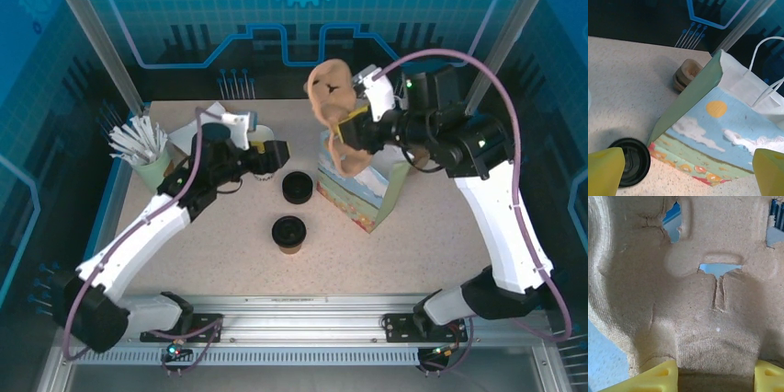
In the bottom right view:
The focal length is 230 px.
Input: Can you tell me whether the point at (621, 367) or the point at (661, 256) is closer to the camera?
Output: point at (661, 256)
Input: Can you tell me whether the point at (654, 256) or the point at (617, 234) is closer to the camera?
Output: point at (617, 234)
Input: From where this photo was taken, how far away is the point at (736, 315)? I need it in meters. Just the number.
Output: 0.086
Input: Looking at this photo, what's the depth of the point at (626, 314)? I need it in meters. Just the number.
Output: 0.088
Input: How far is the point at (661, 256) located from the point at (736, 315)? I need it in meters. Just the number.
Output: 0.043
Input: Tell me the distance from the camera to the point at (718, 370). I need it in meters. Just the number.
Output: 0.084
